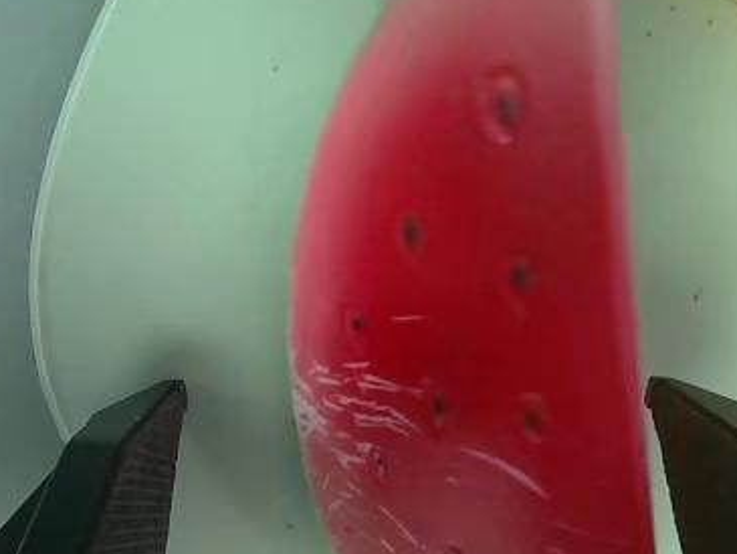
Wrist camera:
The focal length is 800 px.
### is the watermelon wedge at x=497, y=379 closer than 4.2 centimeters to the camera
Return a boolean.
False

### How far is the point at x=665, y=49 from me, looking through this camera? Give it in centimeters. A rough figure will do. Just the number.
14

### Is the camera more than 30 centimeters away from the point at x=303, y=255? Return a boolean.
False

